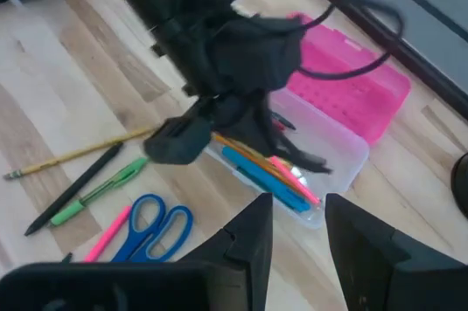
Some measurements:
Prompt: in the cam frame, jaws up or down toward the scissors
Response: Down.

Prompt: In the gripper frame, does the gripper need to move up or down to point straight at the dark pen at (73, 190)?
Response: Down.

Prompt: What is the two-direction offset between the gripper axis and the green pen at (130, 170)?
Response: 189 millimetres to the left; 86 millimetres down.

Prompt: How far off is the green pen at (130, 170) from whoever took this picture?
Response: Approx. 354 millimetres.

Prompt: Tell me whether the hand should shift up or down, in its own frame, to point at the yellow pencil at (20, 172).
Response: Down.

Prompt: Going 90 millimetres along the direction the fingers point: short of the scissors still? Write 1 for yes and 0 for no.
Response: 1

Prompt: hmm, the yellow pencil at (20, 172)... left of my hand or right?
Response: Left.

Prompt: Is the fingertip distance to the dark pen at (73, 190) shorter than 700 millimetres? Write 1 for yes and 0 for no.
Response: 1

